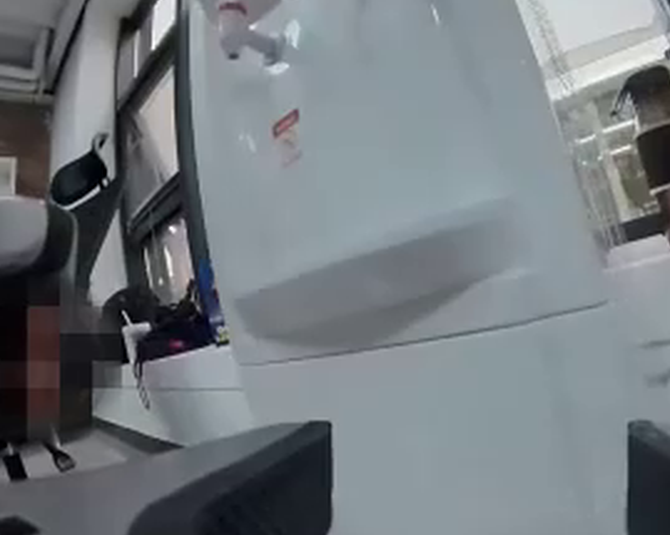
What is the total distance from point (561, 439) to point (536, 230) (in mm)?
102

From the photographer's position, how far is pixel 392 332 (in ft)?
0.672

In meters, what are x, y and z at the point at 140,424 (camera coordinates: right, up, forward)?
(-0.817, -0.626, 1.537)

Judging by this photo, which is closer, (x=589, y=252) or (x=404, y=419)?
(x=589, y=252)

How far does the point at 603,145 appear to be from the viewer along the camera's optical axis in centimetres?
63.0

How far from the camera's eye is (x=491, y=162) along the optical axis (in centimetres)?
16.3

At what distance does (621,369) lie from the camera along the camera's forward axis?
129 millimetres

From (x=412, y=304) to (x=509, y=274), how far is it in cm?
5.3

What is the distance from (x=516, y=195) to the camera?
0.150 m

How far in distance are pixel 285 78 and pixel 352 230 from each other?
0.484 feet

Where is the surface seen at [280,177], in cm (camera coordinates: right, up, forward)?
(-4.5, 7.1, 31.0)

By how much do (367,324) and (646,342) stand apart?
13.00 inches

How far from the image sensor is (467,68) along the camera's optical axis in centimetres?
17.4

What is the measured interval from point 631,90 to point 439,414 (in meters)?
0.479

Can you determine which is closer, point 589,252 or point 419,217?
point 589,252

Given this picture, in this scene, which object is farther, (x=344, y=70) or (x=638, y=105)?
(x=638, y=105)

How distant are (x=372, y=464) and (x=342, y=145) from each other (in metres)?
0.215

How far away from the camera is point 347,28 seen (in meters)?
0.252

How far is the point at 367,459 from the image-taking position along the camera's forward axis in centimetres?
24.0

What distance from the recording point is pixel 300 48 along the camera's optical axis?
0.289 metres

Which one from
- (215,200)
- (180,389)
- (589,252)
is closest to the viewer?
(589,252)

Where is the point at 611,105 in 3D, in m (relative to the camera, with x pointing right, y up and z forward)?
(0.552, 0.345, 0.598)

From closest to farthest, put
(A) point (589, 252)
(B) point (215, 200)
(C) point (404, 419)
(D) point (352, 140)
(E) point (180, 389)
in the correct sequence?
(A) point (589, 252)
(C) point (404, 419)
(D) point (352, 140)
(B) point (215, 200)
(E) point (180, 389)
